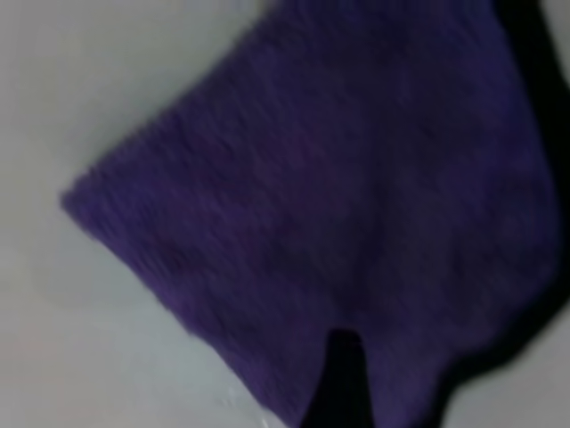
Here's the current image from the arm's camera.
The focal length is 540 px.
Q: From the viewpoint of this shot, is the spot at pixel x=297, y=175 under 9 cm away? (Y/N)
A: N
Q: From the viewpoint of this shot, is the spot at pixel x=553, y=248 under 20 cm away? (Y/N)
A: Y
Q: From the viewpoint of this shot, is the spot at pixel x=219, y=394 under 40 cm away? (Y/N)
A: Y
Q: From the viewpoint of this shot, is the spot at pixel x=135, y=61 under 9 cm away? (Y/N)
A: N
Q: From the viewpoint of this shot, is the spot at pixel x=565, y=331 under 10 cm away? (Y/N)
A: N
